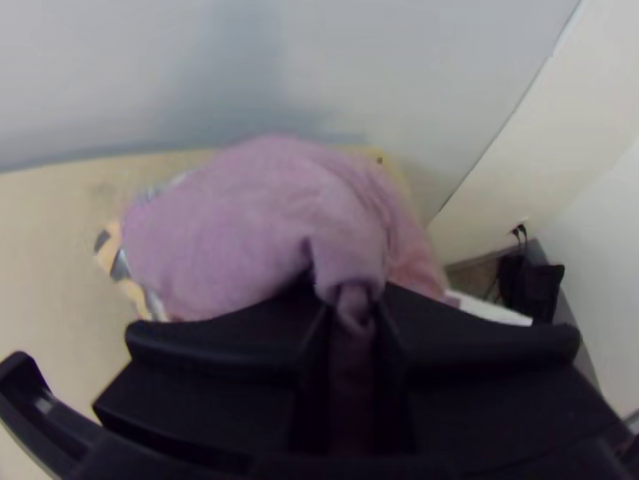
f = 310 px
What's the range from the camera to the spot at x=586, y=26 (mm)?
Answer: Around 248 millimeters.
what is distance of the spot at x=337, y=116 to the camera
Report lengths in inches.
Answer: 14.2 inches.
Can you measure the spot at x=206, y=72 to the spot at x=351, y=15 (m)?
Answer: I get 0.158 meters.
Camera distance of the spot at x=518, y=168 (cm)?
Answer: 61.0 centimeters, roughly.
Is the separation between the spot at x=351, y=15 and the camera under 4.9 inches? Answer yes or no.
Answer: No.
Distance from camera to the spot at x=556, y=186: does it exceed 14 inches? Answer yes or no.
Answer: Yes.
